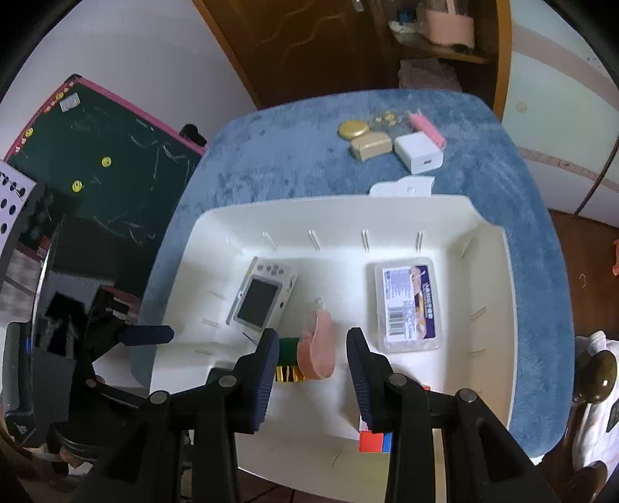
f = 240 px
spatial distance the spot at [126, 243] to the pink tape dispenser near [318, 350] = 22 inches.
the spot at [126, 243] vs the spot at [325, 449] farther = The spot at [126, 243].
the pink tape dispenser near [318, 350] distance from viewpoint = 8 inches.
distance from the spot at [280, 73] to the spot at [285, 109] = 39 inches.
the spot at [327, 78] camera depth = 41 inches.
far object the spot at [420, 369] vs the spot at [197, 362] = The spot at [197, 362].
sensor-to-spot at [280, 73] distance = 41 inches.
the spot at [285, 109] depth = 19 inches.
